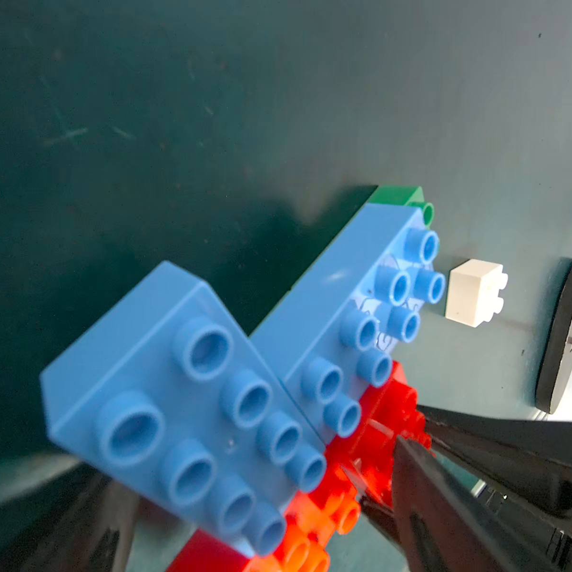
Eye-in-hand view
Please say distance from gripper finger tip until the blue brick near (210, 410). Give it in centimeters. Just the number.
4.2
Which side would I find the small white brick near (477, 279) on relative to my fingers, left or right?
right
In gripper-forward terms, how far away is the small white brick near (477, 279) from the tips in centimeters? Just the number.
11.2
